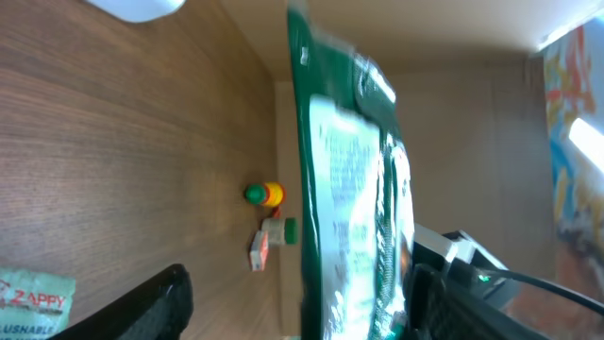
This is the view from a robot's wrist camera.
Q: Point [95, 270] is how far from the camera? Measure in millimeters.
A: 243 mm
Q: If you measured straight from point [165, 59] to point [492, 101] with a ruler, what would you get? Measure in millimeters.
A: 855 mm
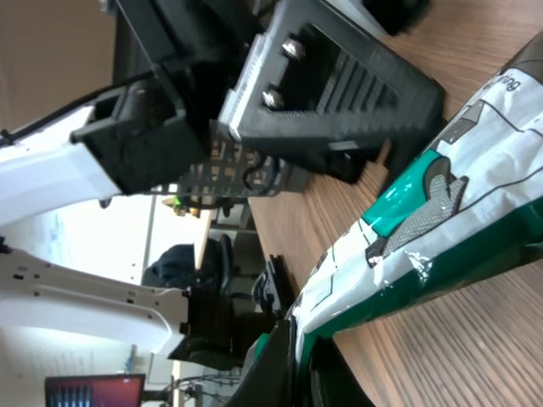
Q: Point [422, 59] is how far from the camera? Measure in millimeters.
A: 326 mm
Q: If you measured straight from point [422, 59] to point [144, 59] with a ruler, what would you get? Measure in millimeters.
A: 271 mm
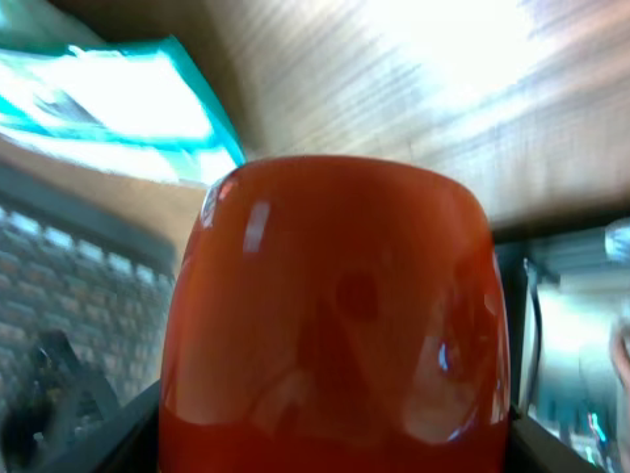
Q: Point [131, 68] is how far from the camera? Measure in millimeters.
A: 193 mm
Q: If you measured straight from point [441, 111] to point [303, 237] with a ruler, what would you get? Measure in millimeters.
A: 182 mm
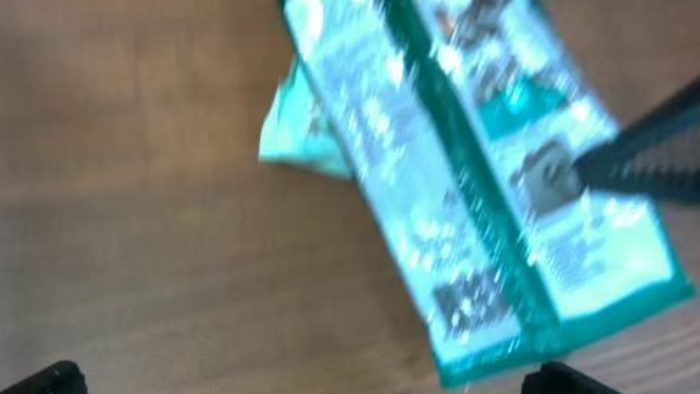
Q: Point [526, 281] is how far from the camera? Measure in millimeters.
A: 249 mm
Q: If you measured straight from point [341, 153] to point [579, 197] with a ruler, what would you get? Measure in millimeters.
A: 132 mm
